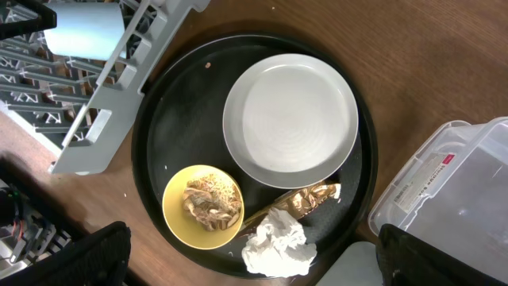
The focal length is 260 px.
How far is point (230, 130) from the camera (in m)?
0.389
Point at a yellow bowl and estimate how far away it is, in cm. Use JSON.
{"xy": [202, 239], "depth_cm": 38.0}
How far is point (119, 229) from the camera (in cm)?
8.8
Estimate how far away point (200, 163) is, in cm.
40.7
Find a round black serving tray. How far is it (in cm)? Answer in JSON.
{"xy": [178, 142], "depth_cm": 41.0}
